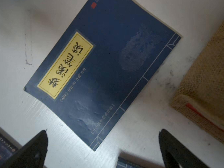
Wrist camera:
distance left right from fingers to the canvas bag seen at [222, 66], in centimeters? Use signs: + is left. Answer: -11.4
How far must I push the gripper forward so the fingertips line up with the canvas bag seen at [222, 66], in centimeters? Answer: 3.4
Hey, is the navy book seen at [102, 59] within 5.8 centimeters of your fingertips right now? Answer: no
